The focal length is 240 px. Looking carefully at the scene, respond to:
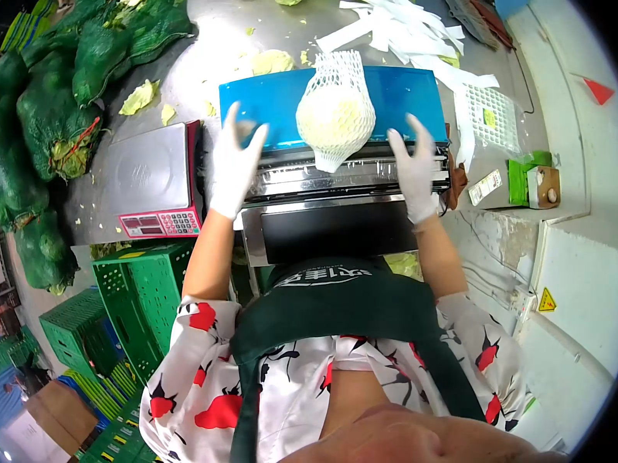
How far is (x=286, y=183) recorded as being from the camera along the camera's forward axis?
0.587 m

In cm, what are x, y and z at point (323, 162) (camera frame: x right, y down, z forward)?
(2.7, -11.9, 40.4)

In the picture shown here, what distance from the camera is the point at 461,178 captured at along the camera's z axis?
22.17 inches

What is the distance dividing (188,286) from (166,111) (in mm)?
558

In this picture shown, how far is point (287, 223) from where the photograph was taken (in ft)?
1.774

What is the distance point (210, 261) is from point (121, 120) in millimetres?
688

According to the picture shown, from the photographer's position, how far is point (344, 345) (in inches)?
8.12

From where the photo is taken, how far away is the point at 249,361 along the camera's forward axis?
0.208 m

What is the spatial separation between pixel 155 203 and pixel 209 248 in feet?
1.020

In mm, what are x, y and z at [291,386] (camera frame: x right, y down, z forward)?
(-12, 138, 179)

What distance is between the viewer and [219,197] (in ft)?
1.149

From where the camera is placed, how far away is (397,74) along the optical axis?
1.320 ft

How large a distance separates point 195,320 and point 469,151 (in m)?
0.769

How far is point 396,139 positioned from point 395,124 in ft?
0.444

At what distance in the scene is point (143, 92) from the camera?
1.792 feet

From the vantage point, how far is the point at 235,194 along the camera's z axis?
346 millimetres

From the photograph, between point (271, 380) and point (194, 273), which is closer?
point (271, 380)

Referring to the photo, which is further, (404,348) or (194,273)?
(194,273)

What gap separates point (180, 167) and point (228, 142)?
0.847ft

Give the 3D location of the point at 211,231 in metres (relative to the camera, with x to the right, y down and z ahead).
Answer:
(-0.153, 0.000, 0.353)
